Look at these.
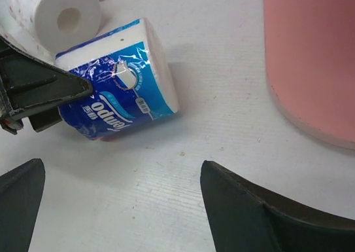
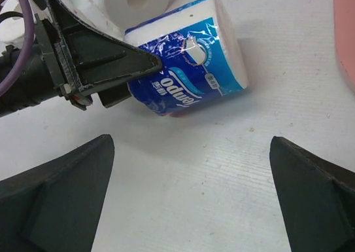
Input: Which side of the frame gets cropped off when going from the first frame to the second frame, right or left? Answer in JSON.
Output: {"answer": "right"}
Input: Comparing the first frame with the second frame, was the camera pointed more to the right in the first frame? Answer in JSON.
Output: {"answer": "yes"}
